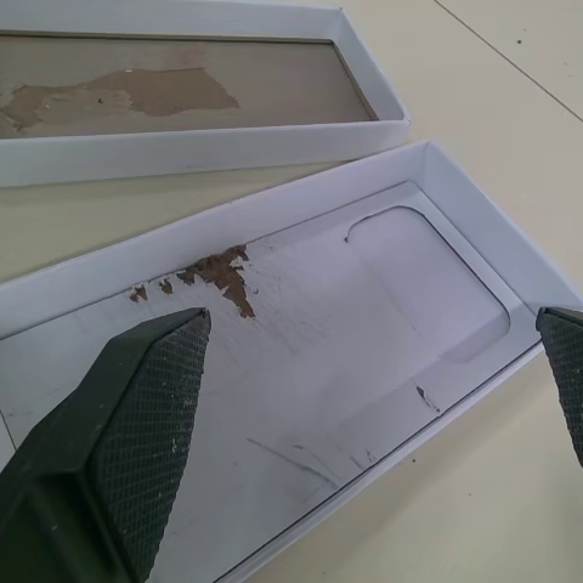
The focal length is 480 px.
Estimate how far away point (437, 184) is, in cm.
21.3
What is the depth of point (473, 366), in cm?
17.5
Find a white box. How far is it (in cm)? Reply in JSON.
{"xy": [396, 292], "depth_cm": 18.6}
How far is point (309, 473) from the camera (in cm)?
13.6
